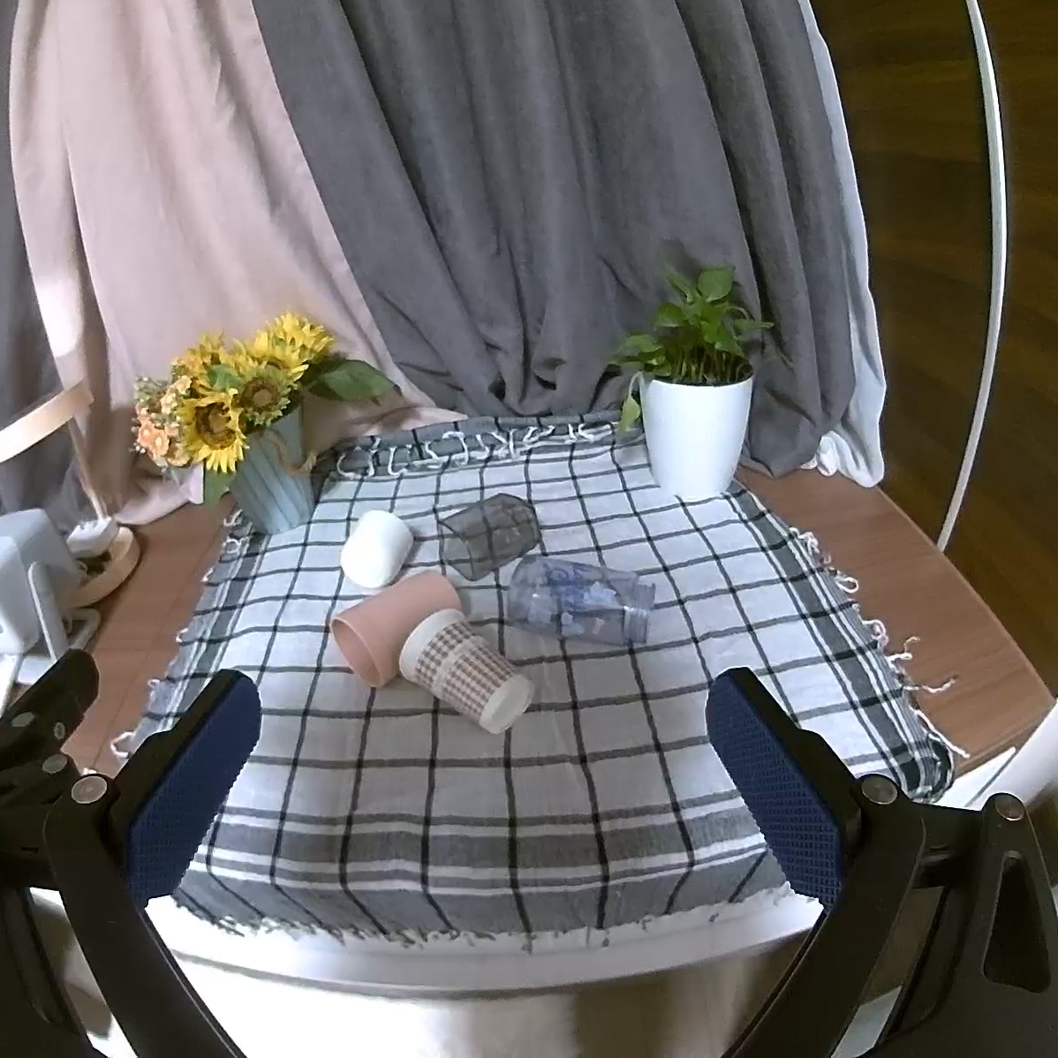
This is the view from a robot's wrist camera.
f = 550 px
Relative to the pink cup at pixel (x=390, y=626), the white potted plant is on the right in the image.
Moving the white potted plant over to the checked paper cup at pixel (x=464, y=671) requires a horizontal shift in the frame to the left.
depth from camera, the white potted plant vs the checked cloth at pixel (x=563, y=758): farther
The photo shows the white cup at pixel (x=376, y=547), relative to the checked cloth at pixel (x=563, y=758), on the left.
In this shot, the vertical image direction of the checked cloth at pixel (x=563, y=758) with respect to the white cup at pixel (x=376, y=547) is down.
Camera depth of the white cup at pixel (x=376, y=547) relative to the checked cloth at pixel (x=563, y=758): farther.
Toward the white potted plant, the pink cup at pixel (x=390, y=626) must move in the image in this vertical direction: up.
